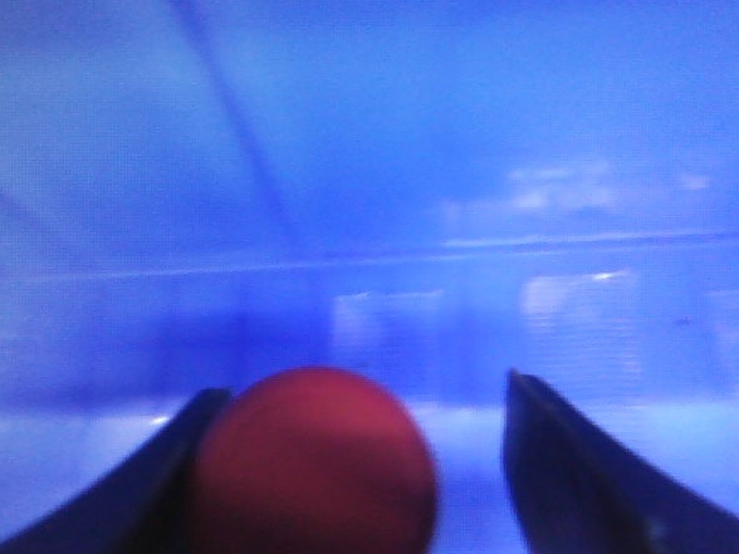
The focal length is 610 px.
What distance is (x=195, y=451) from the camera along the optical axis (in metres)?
0.10

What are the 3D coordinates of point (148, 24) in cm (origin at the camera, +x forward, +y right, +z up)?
(8.9, -3.2, 3.7)

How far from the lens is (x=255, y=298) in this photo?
175mm

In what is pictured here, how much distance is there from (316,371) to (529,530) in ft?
0.17

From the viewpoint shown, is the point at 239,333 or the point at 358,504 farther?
the point at 239,333

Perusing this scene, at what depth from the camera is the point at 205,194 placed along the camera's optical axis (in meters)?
0.13

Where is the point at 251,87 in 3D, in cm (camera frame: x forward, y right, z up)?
(10.1, -1.9, 3.1)

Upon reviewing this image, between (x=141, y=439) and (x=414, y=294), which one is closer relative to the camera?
(x=141, y=439)

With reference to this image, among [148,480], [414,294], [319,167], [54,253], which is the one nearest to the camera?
[148,480]

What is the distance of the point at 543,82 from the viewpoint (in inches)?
4.02

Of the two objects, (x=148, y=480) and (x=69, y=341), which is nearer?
(x=148, y=480)

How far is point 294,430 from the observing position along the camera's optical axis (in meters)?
0.10

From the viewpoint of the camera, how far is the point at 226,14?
0.287ft

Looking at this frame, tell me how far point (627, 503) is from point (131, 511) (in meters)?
0.06

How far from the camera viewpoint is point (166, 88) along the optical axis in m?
0.10

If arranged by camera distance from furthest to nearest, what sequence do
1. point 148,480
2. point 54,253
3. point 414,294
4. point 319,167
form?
point 414,294, point 54,253, point 319,167, point 148,480

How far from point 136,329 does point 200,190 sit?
0.213ft

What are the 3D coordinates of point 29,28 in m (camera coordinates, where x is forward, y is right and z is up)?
(0.089, -0.049, 0.036)

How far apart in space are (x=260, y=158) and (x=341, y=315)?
6.6cm

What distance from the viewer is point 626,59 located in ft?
0.32

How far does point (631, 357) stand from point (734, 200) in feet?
0.16

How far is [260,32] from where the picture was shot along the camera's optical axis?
0.09 m
